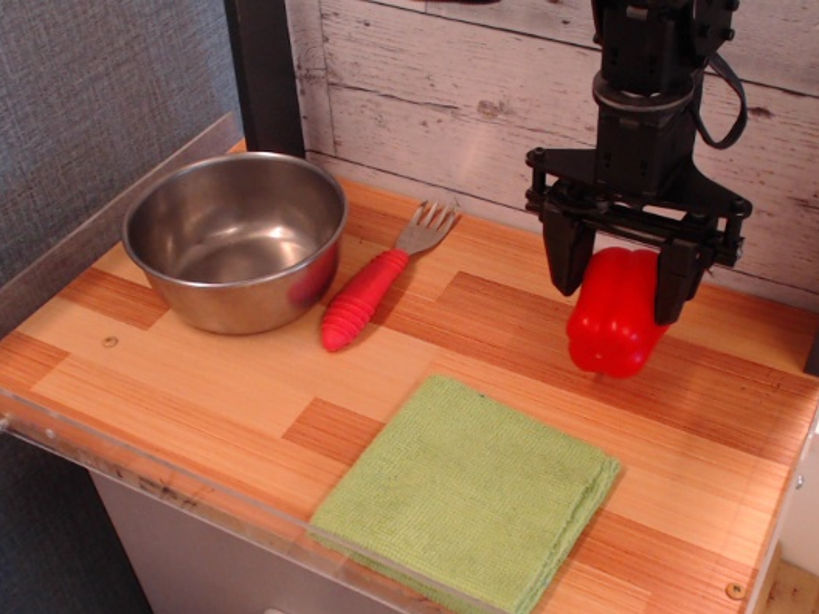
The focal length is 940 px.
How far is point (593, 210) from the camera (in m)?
0.426
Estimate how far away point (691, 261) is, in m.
0.403
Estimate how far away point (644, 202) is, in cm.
40.0
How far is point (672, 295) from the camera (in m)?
0.420
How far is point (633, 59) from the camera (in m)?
0.361
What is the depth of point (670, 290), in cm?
41.9
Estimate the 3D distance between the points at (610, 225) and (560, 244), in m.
0.025
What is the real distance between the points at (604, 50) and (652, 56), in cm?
2.0
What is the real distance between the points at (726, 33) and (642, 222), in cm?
8.4
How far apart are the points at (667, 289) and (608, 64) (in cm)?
10.4
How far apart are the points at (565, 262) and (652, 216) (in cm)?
4.6
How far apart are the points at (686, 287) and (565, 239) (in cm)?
5.9
